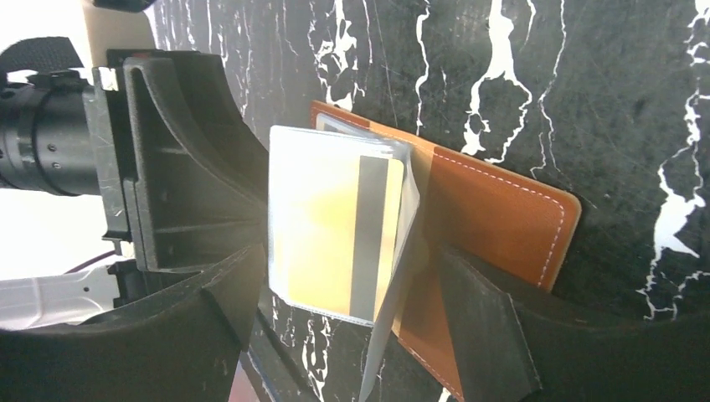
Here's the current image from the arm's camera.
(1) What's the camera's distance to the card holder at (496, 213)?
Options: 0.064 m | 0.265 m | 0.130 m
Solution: 0.130 m
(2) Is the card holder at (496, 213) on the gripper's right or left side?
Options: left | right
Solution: right
